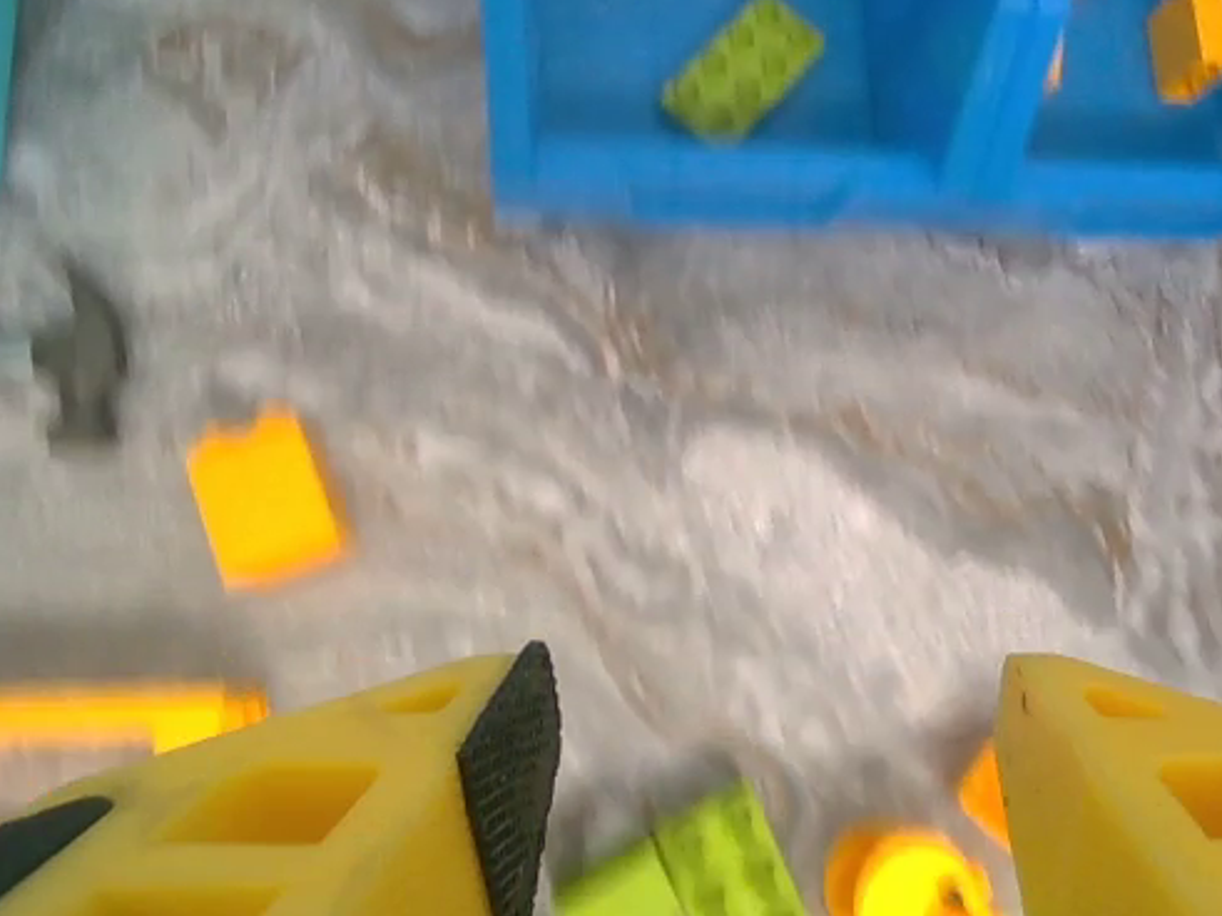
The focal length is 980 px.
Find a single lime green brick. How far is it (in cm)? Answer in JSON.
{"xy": [745, 65], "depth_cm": 36.4}
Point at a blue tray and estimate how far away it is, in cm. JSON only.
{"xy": [745, 185], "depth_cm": 30.8}
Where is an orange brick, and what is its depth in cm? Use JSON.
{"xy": [265, 496], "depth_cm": 27.6}
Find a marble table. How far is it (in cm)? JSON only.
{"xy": [942, 464], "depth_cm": 35.1}
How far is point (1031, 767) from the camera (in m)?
0.082
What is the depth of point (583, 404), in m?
0.332
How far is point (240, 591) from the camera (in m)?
0.297
